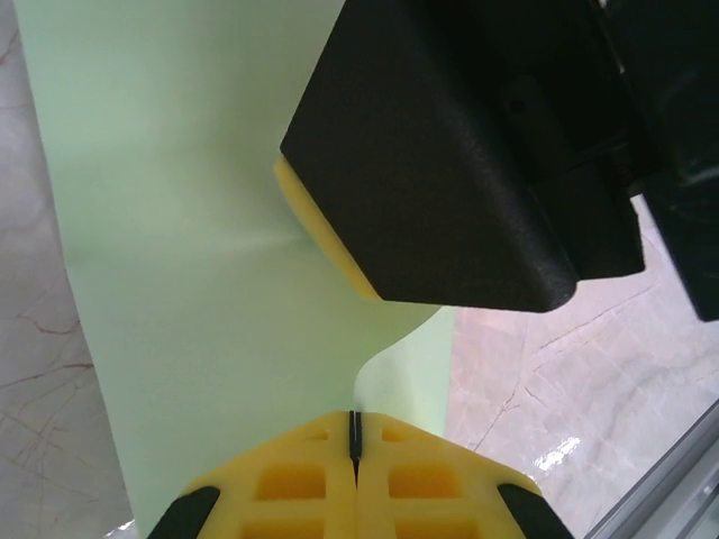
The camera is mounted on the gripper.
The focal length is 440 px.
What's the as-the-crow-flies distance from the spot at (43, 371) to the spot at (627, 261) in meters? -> 0.116 m
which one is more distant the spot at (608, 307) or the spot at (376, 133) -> the spot at (608, 307)
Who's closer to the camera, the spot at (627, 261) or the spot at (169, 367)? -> the spot at (627, 261)
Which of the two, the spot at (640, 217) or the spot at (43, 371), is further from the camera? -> the spot at (640, 217)
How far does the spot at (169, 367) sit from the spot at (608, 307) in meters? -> 0.199 m
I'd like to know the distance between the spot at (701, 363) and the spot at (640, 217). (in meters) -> 0.111 m
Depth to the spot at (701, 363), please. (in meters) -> 0.266 m
